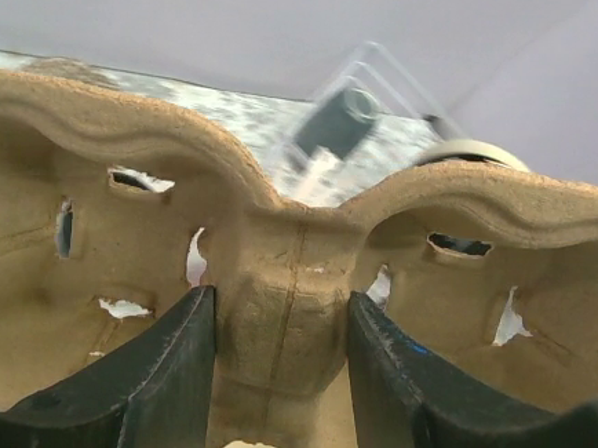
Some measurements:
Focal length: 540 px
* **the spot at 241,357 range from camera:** 14.0 cm.
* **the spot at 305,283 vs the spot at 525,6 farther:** The spot at 525,6.
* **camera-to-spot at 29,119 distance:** 12.6 cm.
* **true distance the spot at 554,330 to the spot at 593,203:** 5.4 cm.
